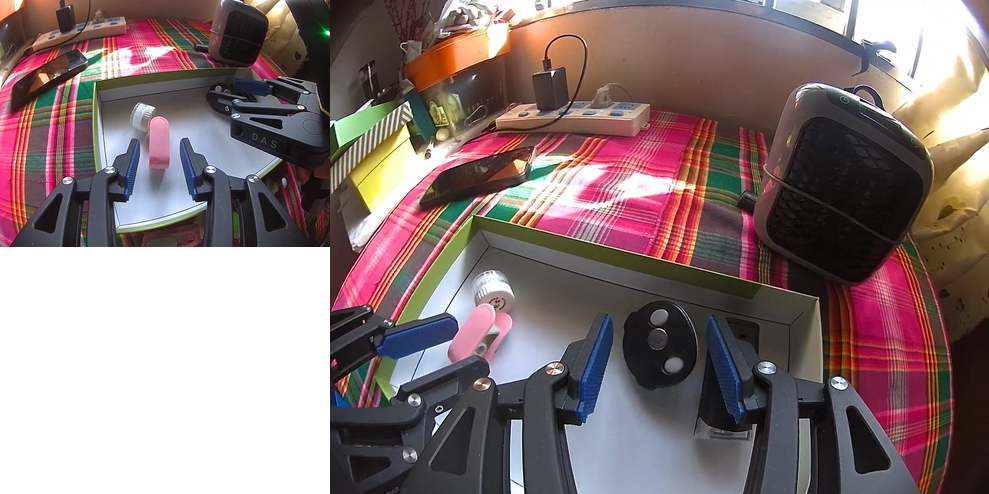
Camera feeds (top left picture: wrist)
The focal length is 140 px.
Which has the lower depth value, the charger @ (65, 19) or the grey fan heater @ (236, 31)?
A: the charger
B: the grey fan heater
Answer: B
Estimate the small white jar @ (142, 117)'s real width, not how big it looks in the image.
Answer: 20 mm
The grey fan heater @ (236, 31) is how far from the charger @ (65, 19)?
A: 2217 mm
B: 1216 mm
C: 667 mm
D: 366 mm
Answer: D
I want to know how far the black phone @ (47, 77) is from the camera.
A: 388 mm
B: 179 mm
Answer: B
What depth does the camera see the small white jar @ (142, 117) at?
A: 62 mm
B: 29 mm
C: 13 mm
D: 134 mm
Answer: D
